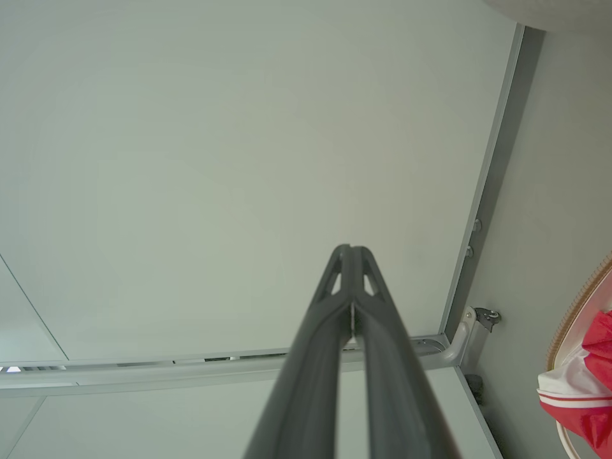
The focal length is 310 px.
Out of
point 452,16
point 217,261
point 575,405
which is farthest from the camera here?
point 217,261

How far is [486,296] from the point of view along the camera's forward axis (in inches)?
32.74

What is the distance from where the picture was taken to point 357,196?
0.749 meters

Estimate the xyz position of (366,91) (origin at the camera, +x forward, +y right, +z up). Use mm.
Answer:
(631, 125, 282)

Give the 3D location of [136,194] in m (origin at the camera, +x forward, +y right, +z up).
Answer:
(0.733, -0.373, 0.078)

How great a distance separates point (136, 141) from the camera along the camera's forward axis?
0.676 m

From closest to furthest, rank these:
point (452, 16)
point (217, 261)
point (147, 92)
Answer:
point (452, 16) → point (147, 92) → point (217, 261)

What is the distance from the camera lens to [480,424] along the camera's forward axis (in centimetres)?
73.4

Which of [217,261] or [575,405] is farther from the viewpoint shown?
[217,261]

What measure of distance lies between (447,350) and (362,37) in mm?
830

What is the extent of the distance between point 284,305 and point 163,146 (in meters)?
0.507

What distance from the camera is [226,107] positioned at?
0.651 metres

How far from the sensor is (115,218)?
2.504ft

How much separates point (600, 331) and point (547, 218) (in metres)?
0.317

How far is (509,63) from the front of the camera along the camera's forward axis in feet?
1.938

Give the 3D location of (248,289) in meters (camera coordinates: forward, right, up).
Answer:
(0.879, -0.153, -0.165)

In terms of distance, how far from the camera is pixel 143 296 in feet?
2.909

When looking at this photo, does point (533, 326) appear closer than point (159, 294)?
Yes

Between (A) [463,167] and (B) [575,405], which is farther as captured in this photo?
(A) [463,167]

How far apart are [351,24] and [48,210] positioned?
2.491 ft

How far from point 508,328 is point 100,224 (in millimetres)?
1015

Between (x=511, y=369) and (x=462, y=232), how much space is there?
0.366 m

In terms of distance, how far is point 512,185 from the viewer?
0.706 metres
